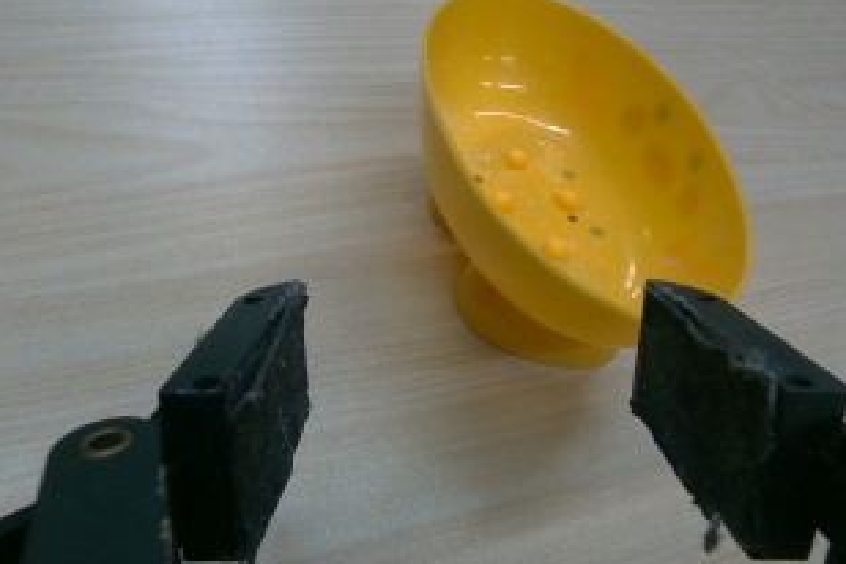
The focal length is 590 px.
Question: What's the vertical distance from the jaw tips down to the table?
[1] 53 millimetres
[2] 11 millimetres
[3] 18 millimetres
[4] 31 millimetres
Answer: [1]

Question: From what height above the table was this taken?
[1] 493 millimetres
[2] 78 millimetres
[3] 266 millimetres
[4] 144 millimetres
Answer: [4]

